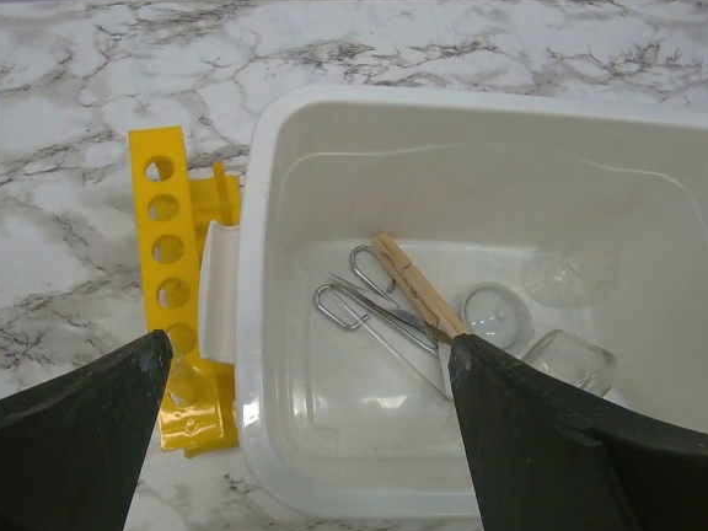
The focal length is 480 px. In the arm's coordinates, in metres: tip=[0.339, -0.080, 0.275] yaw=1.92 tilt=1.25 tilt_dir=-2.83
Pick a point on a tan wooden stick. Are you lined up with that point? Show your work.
Tan wooden stick: pixel (419, 287)
Where the gripper would land if lowered straight down: (285, 425)
Gap right in the image ≈ 0.110 m
Gap up in the image ≈ 0.113 m
Image right, in the arm's axes = (cos(yaw), sin(yaw)) = (cos(1.92), sin(1.92)) = (-0.342, 0.940)
Image up, in the arm's axes = (-sin(yaw), cos(yaw)) = (-0.940, -0.342)
Move = gap right * image right + gap up * image up = 0.110 * (-0.342, 0.940) + 0.113 * (-0.940, -0.342) = (-0.144, 0.065) m
New position = tip + move = (0.339, -0.080) + (-0.144, 0.065) = (0.195, -0.015) m
Length of the move = sqrt((-0.144)^2 + 0.065^2) = 0.158 m
Lined up (within 0.02 m)? 0.158 >= 0.02, so no
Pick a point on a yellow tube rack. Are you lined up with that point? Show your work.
Yellow tube rack: pixel (167, 271)
Where the gripper would land if lowered straight down: (285, 425)
Gap right in the image ≈ -0.084 m
Gap up in the image ≈ 0.090 m
Image right, in the arm's axes = (cos(yaw), sin(yaw)) = (cos(1.92), sin(1.92)) = (-0.342, 0.940)
Image up, in the arm's axes = (-sin(yaw), cos(yaw)) = (-0.940, -0.342)
Move = gap right * image right + gap up * image up = -0.084 * (-0.342, 0.940) + 0.090 * (-0.940, -0.342) = (-0.056, -0.110) m
New position = tip + move = (0.339, -0.080) + (-0.056, -0.110) = (0.283, -0.190) m
Length of the move = sqrt((-0.056)^2 + (-0.110)^2) = 0.123 m
Lined up (within 0.02 m)? 0.123 >= 0.02, so no
